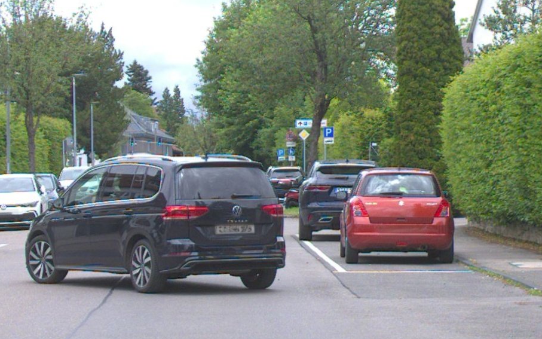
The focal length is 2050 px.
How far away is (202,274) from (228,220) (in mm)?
838

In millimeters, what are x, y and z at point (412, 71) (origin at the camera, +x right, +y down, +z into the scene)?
(4458, -3076, 64525)

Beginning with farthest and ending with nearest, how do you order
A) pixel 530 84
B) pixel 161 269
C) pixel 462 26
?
1. pixel 462 26
2. pixel 530 84
3. pixel 161 269

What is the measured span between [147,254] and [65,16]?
4032cm

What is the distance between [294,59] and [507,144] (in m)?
25.9

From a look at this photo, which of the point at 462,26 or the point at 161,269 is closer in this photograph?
the point at 161,269

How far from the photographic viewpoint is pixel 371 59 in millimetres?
62269

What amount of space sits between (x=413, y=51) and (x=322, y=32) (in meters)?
4.62

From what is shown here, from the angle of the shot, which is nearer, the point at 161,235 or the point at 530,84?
the point at 161,235

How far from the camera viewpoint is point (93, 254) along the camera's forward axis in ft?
84.9

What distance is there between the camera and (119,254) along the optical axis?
25.8 metres

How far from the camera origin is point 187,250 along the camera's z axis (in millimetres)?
24108

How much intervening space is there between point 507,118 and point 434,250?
5972 mm

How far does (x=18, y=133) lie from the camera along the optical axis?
78.5 m

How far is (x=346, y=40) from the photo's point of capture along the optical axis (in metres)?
62.4

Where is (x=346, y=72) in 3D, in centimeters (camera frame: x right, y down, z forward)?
(238, -303, 6465)

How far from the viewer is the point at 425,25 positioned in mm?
59864

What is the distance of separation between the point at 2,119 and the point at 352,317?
188ft

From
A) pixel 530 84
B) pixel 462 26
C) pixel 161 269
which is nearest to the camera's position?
pixel 161 269

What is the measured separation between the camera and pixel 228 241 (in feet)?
78.7

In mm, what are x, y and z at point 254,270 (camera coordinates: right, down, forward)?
(-198, 1187, 24222)

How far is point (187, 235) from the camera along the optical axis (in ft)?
78.9

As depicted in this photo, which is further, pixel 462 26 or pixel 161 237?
pixel 462 26
